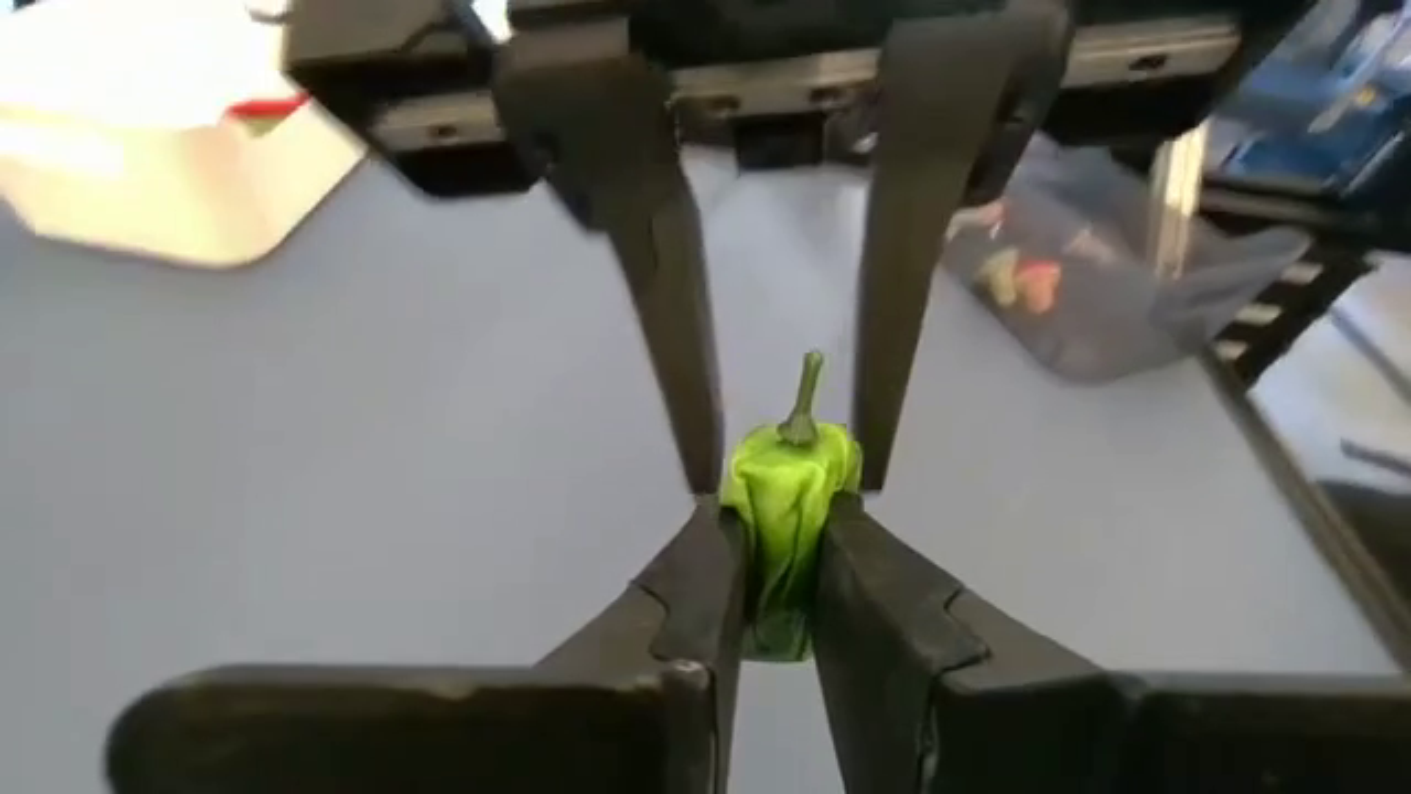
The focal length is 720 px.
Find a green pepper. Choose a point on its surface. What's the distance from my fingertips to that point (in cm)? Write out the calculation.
Where the fingertips would meet: pixel (778, 529), depth ≈ 11.0 cm
Green pepper: pixel (788, 490), depth ≈ 9.8 cm
Forward = object depth - fingertip depth = 9.8 - 11.0 = -1.2 cm
Right of the fingertips ≈ 0.0 cm
Down from the fingertips ≈ -0.7 cm
Straight-line distance = √(forward² + right² + down²) = √((-1.2)² + 0.0² + (-0.7)²) = 1.4 cm
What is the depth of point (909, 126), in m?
0.119
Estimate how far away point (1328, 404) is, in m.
1.765
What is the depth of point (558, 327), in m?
0.369
